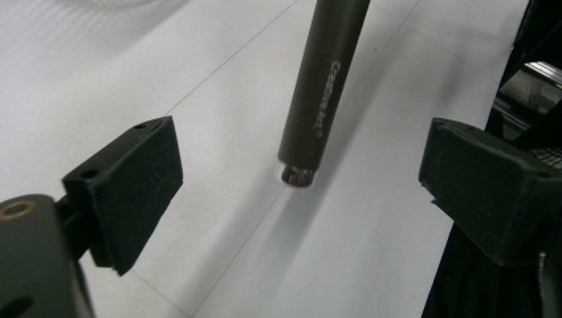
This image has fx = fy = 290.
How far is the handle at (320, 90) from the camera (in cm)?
10.7
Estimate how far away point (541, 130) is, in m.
0.36
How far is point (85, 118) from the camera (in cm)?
18.0
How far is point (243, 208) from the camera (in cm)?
17.4
